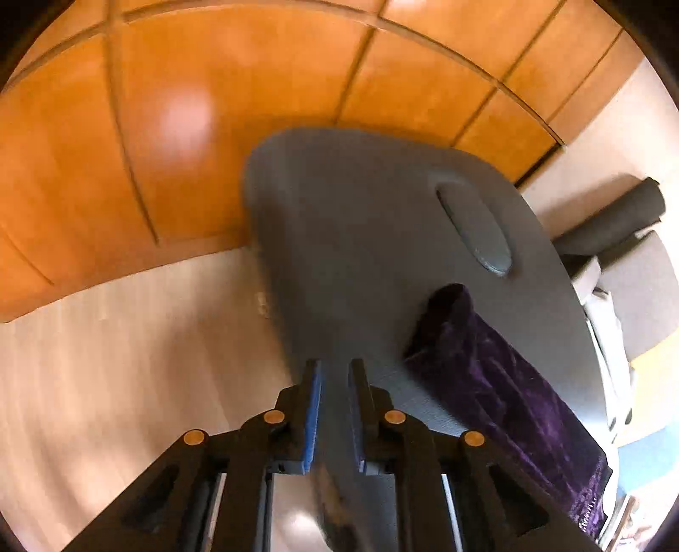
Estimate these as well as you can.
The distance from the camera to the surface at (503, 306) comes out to 0.270 meters.
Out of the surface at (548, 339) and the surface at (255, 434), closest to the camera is the surface at (255, 434).
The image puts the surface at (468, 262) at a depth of 0.275 meters.
